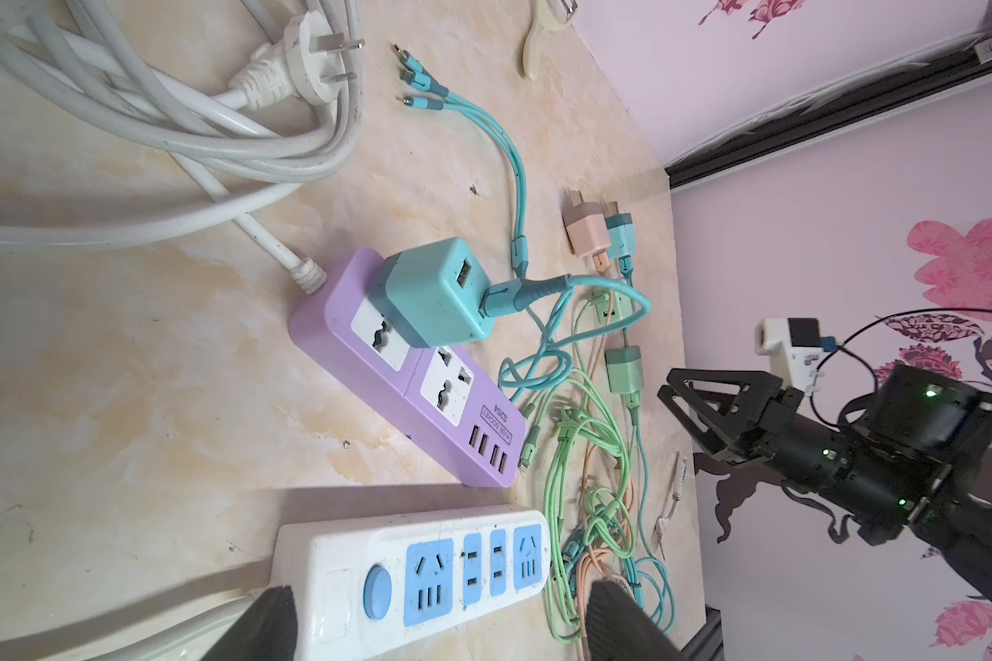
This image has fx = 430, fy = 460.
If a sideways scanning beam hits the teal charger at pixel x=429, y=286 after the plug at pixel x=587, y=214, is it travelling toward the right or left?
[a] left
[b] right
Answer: [a]
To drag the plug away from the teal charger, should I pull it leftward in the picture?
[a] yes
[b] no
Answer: [b]
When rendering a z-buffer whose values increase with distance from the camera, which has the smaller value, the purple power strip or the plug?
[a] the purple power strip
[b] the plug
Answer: [a]
